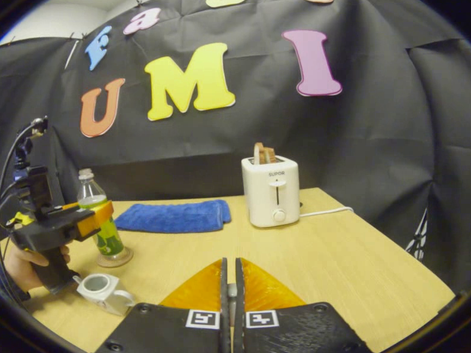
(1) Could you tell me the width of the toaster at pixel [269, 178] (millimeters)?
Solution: 125 mm.
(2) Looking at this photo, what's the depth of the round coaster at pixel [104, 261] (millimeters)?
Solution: 299 mm.
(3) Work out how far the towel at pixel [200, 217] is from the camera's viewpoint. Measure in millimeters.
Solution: 501 mm.
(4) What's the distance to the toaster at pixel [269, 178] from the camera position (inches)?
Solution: 15.8 in.
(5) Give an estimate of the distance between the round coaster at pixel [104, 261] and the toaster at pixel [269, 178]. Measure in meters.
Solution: 0.414 m.
